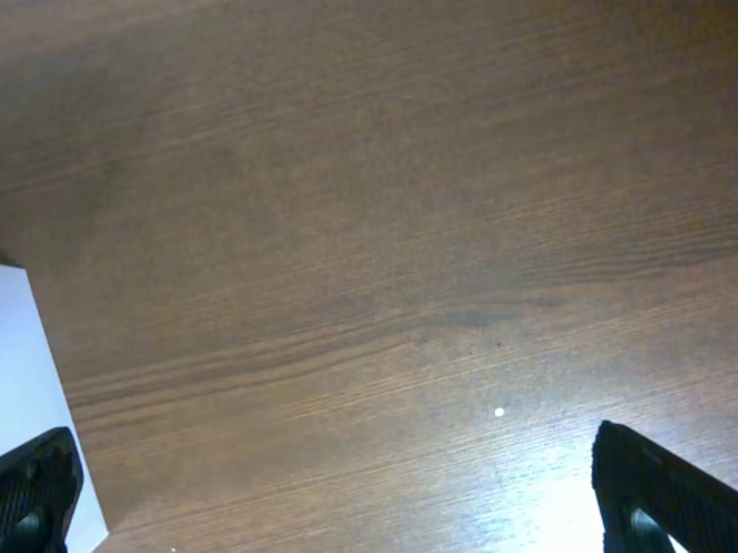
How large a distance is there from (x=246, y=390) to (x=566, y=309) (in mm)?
224

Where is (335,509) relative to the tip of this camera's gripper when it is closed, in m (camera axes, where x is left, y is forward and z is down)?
(0.012, 0.233, 0.119)

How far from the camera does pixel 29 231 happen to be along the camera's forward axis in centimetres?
32.3

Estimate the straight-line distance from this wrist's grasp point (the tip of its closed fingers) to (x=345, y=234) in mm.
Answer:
258

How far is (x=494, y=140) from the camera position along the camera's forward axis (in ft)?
1.183

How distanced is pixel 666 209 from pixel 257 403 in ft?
1.025

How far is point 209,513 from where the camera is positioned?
0.320m

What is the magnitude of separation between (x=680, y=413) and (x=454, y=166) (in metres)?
0.225

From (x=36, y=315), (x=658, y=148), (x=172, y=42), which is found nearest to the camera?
(x=36, y=315)

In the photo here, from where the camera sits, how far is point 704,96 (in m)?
0.378

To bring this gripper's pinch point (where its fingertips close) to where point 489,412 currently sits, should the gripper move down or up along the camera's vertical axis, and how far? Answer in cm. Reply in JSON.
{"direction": "down", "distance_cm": 5.6}

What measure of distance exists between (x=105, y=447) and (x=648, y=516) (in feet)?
1.081

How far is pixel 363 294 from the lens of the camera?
0.342 m

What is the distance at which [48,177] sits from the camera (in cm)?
32.8

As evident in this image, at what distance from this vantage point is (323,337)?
33.7 cm

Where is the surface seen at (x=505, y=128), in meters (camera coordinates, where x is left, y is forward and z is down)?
(-0.095, 0.362, -0.105)

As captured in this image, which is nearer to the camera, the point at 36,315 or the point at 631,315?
the point at 36,315

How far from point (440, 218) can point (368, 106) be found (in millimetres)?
94

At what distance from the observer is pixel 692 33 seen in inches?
15.04

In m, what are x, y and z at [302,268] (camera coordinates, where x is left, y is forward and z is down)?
(0.046, 0.339, -0.006)

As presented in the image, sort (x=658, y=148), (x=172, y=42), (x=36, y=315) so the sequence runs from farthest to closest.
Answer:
(x=658, y=148), (x=172, y=42), (x=36, y=315)

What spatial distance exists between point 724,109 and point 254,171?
13.24 inches

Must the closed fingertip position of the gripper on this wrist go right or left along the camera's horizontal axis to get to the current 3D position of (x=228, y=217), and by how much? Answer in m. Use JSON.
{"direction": "left", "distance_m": 0.088}

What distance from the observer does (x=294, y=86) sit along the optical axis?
350mm

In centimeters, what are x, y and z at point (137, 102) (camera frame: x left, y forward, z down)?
(16.4, 33.8, -12.4)

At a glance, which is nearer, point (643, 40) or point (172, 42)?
point (172, 42)
